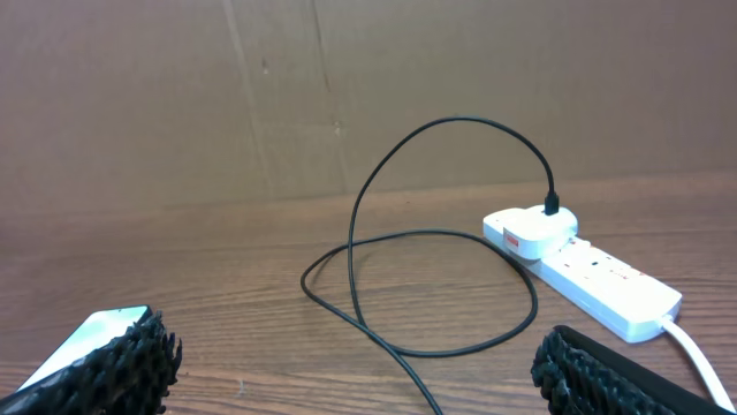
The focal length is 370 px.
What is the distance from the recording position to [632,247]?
16.07 inches

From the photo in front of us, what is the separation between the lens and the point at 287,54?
1.908ft

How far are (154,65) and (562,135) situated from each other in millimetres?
670

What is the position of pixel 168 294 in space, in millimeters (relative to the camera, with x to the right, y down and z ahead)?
(-245, 110, 462)

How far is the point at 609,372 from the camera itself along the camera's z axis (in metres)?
0.07

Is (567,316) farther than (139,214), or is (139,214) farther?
(139,214)

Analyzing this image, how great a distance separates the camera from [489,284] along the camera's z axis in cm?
39.2

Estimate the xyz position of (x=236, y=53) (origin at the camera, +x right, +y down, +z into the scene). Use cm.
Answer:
(-20.6, -24.3, 59.4)

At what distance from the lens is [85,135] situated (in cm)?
70.5

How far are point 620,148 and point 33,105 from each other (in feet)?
3.36

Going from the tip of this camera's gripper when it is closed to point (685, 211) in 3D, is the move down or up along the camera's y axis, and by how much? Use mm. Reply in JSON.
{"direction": "up", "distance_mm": 28}

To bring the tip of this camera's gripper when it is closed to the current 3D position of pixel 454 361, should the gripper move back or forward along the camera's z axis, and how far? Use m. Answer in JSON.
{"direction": "forward", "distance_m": 0.216}

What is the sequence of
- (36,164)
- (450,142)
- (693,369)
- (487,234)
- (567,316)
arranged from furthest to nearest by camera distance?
(36,164)
(450,142)
(487,234)
(567,316)
(693,369)

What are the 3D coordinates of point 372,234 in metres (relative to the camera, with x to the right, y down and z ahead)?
(0.010, 0.040, 0.521)

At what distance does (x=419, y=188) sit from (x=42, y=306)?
559mm

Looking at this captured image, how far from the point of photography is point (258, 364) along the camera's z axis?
33.8cm

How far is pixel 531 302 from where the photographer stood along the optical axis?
1.177ft

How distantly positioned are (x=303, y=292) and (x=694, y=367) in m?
0.35

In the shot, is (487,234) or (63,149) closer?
(487,234)

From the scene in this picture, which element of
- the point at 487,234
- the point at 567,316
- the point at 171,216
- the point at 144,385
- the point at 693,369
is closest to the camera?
the point at 144,385

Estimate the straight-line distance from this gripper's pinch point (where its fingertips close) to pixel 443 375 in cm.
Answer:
23.7

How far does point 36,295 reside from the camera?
1.668 ft

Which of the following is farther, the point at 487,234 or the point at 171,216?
the point at 171,216

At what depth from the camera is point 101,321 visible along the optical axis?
1.371ft

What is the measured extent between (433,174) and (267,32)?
34.4 cm

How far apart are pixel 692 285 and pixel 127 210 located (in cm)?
89.6

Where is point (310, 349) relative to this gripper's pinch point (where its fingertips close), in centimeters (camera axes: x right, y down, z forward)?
(-5.1, 9.9, 25.1)
